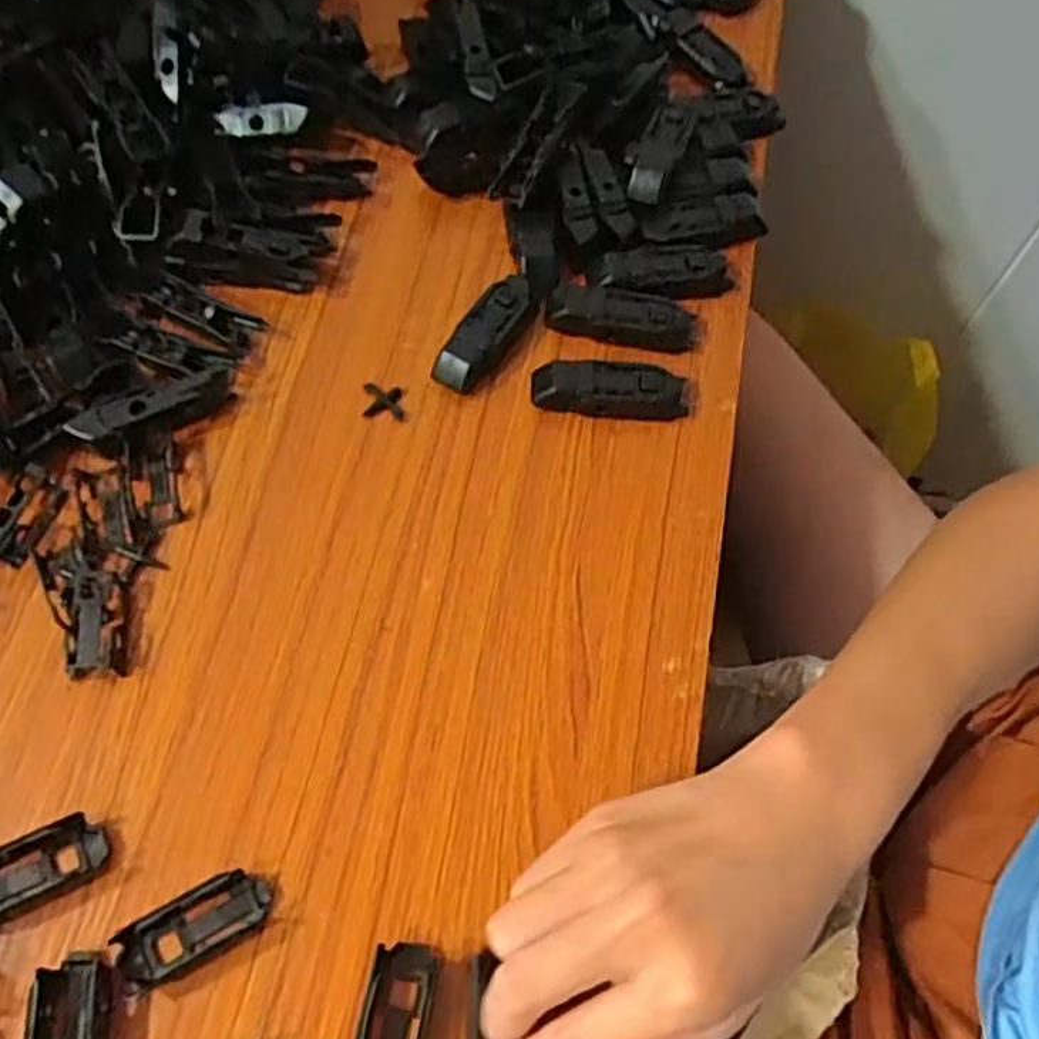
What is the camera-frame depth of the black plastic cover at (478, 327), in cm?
38.7
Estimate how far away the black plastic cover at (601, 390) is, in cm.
37.5
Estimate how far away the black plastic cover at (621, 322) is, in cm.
38.9
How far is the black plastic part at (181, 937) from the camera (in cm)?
28.8
